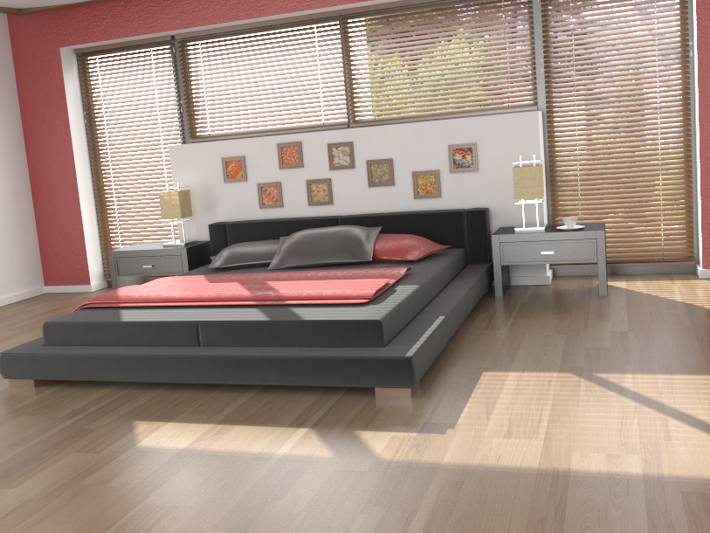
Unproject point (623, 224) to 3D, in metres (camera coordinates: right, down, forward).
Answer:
(1.90, -0.30, 5.50)

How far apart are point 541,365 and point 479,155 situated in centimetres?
221

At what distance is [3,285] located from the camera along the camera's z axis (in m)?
6.46

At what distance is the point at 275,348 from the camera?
3573mm

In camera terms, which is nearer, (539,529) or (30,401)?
(539,529)

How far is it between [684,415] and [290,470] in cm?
145

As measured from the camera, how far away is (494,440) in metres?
2.78

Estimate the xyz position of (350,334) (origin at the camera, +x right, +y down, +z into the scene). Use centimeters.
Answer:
(-2, 30, 347)

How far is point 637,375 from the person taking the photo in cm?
336

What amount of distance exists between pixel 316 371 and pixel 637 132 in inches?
128

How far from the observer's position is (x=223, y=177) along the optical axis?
609cm

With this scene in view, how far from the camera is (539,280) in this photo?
17.9 feet

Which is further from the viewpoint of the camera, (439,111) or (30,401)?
(439,111)

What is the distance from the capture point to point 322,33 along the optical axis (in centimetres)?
598

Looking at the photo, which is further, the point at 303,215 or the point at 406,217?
the point at 303,215

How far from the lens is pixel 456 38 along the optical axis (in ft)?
18.4

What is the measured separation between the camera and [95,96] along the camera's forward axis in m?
6.64

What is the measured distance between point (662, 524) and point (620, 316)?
2.39 meters

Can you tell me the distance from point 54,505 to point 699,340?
117 inches

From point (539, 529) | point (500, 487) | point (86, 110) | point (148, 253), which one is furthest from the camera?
point (86, 110)

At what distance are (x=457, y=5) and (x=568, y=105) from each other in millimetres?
1095

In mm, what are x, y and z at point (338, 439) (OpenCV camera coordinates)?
(-62, 645, 2913)

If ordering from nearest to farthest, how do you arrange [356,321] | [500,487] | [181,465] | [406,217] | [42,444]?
[500,487] → [181,465] → [42,444] → [356,321] → [406,217]
